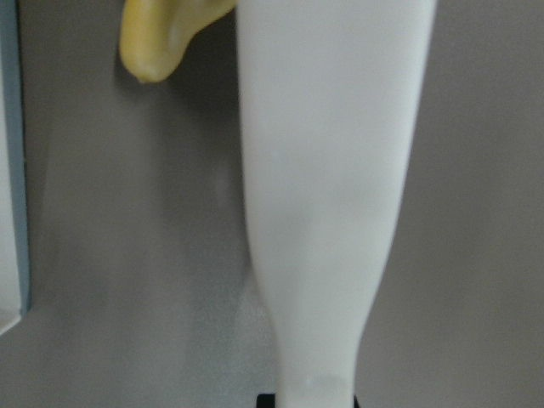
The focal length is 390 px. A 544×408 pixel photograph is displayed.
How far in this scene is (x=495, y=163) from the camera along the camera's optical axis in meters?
0.180

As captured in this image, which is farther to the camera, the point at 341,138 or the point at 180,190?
the point at 180,190

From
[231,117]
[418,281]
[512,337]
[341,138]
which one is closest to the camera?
[341,138]

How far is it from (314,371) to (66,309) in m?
0.137

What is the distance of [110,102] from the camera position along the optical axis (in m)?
0.157

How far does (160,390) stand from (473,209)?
0.632 feet

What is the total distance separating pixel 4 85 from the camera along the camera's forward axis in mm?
148

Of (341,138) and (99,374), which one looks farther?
(99,374)

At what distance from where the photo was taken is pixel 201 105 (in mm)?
160

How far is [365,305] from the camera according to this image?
0.125 metres

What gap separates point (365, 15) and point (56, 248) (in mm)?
163

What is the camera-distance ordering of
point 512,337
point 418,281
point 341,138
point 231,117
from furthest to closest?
1. point 512,337
2. point 418,281
3. point 231,117
4. point 341,138

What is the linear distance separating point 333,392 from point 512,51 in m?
0.150

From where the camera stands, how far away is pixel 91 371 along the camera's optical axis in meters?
0.211

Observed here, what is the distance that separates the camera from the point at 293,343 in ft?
0.394

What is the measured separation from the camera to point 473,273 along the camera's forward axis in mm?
204

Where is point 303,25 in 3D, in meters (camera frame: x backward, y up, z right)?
(-0.100, 0.045, 0.008)

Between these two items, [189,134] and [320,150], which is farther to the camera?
[189,134]

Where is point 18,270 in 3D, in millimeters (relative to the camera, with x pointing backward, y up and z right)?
(-182, -32, -119)

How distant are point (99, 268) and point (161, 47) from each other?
10.9cm

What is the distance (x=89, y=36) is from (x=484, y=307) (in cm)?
22.9

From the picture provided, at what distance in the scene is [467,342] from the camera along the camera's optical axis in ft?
0.731

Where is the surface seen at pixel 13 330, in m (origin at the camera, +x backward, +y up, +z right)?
(-0.198, -0.064, -0.131)
